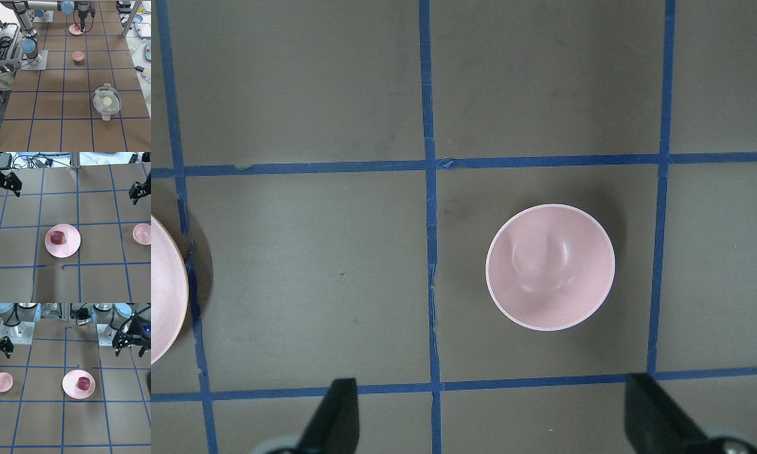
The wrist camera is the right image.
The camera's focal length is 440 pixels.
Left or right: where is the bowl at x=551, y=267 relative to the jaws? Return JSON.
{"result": "right"}
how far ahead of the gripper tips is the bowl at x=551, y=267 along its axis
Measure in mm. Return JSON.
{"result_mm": 293}
